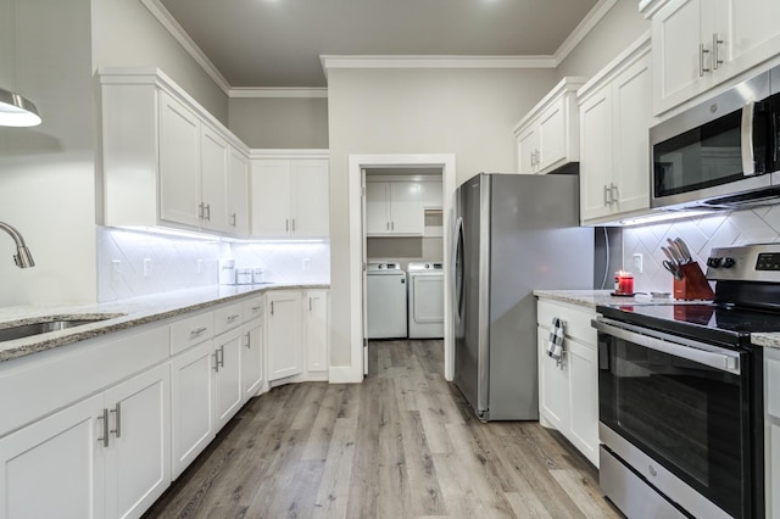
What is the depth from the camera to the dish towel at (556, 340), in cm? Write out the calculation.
Opposite edges: (559, 318), (553, 359)
Actual span across the view ≈ 24.0 cm
Span in pixels = sqrt((559 - 553)^2 + (359 - 318)^2) = 41 px
Focal length ≈ 390 px
Depth = focal length * actual span / span in pixels = 390 * 24.0 / 41 = 228.3 cm
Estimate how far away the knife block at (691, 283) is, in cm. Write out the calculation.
Opposite edges: (673, 293), (714, 294)
Actual span across the view ≈ 19.2 cm
Span in pixels = sqrt((714 - 673)^2 + (294 - 293)^2) = 41 px
Depth = focal length * actual span / span in pixels = 390 * 19.2 / 41 = 182.6 cm
